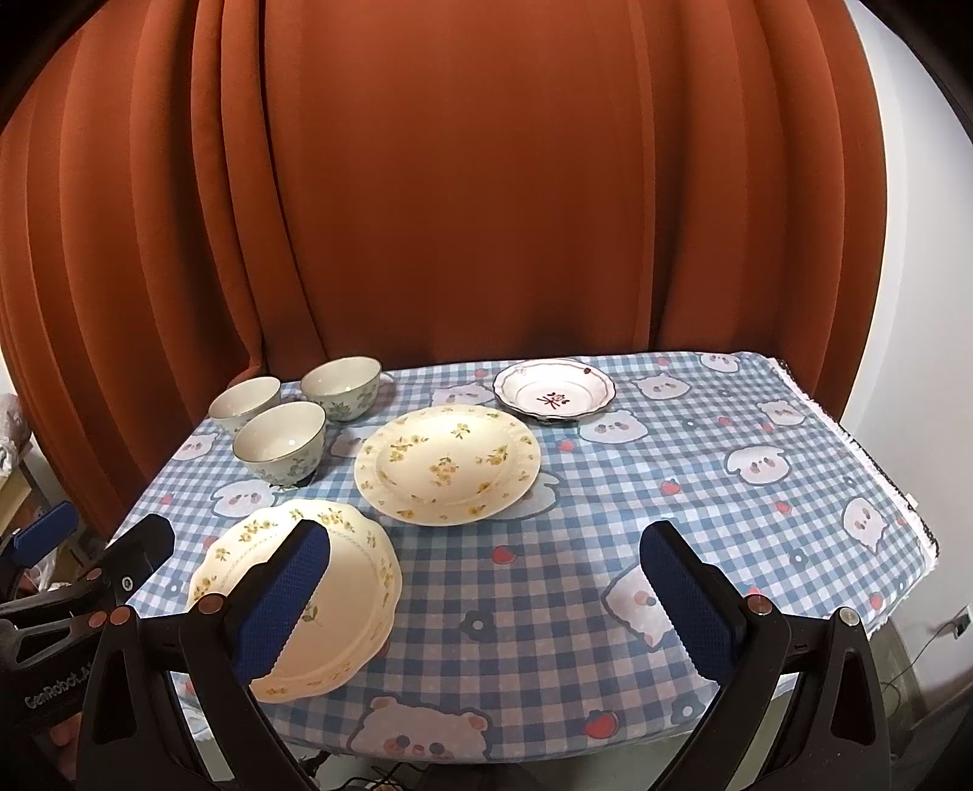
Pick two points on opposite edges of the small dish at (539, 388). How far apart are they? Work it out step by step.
True size ≈ 17.5 cm
Edges: (494, 392), (615, 387)
Size in the image = √((615 - 494)² + (392 - 387)²) = 121 px
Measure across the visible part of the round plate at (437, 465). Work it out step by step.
True size ≈ 20.1 cm
Edges: (354, 468), (539, 463)
Size in the image = √((539 - 354)² + (468 - 463)²) = 185 px
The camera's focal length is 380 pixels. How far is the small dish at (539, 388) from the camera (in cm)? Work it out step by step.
Depth = focal length · true size / size in the image = 380 · 17.5 / 121 = 55.0 cm
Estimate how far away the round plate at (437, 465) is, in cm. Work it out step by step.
Depth = focal length · true size / size in the image = 380 · 20.1 / 185 = 41.3 cm
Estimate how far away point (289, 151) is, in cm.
42.2
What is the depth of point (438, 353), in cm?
66.6
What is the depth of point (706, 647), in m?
0.06
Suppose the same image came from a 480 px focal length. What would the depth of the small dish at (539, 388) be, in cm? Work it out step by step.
Depth = focal length · true size / size in the image = 480 · 17.5 / 121 = 69.4 cm
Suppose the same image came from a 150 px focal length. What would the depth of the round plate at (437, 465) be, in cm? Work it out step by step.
Depth = focal length · true size / size in the image = 150 · 20.1 / 185 = 16.3 cm
